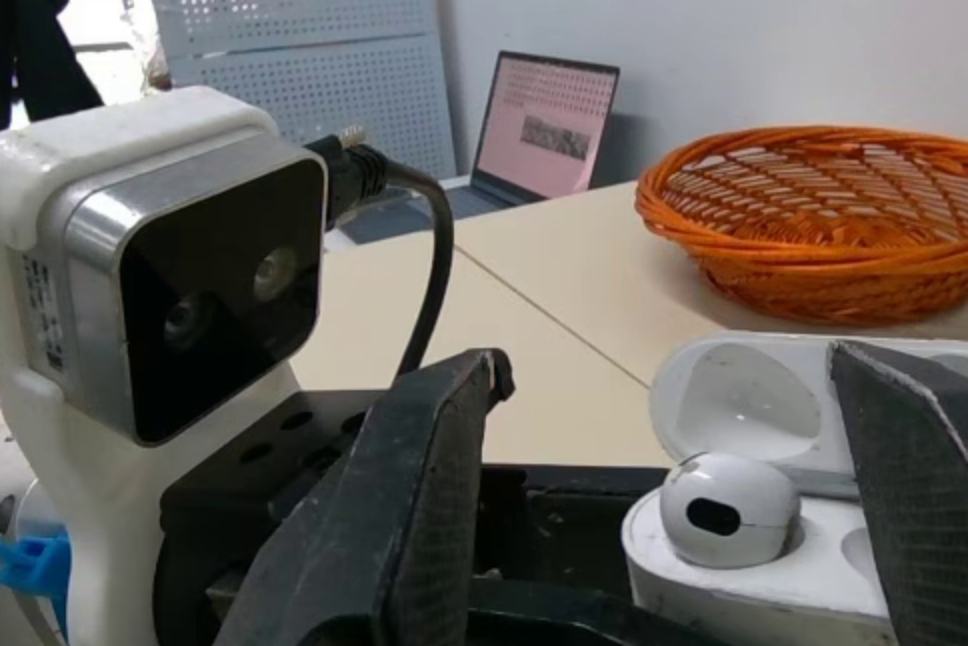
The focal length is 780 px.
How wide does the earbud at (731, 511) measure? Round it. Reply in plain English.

The width across the earbud at (731, 511) works out to 2 cm.

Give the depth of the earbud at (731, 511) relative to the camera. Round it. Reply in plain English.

The earbud at (731, 511) sits 10 cm from the camera.

